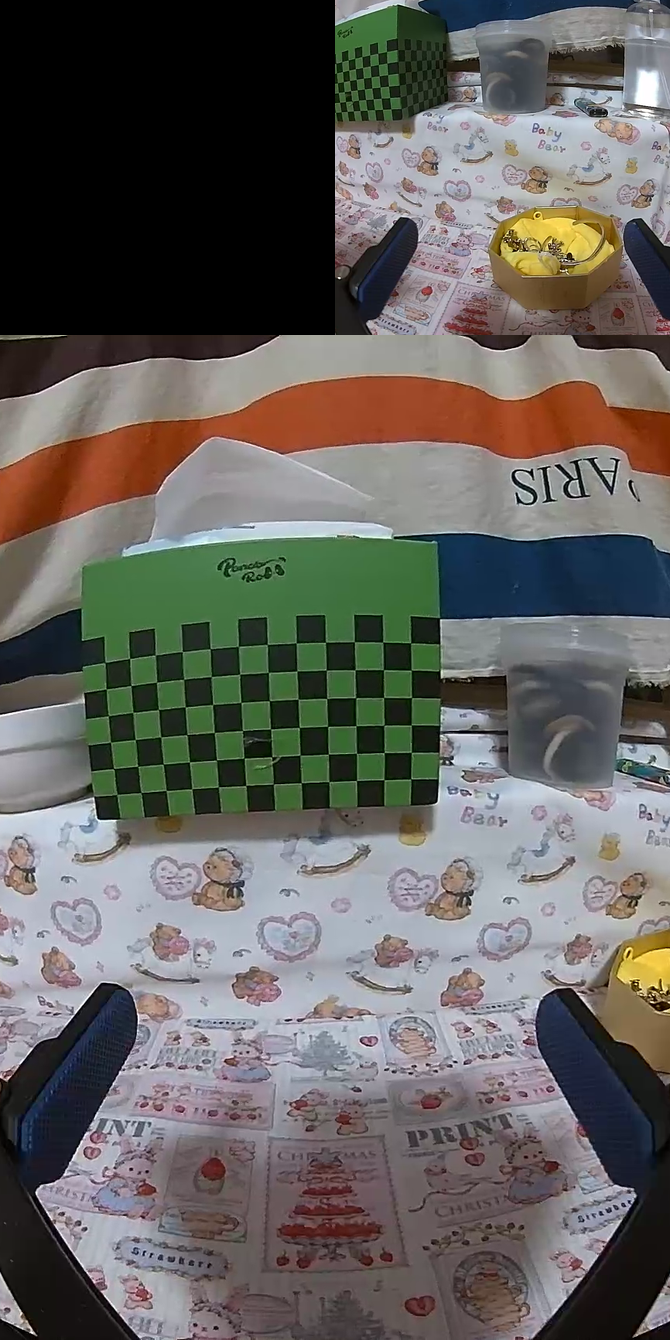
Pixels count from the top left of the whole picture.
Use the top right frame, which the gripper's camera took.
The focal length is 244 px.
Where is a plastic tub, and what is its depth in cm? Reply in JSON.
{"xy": [511, 68], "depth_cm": 25.3}
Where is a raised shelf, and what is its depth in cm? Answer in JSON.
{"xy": [635, 127], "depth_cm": 23.2}
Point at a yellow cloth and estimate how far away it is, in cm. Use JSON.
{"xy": [587, 238], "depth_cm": 23.1}
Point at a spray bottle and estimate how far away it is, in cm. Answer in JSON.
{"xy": [651, 48], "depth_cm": 24.6}
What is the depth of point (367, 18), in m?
0.209
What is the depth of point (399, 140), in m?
0.277
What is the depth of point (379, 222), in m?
0.283
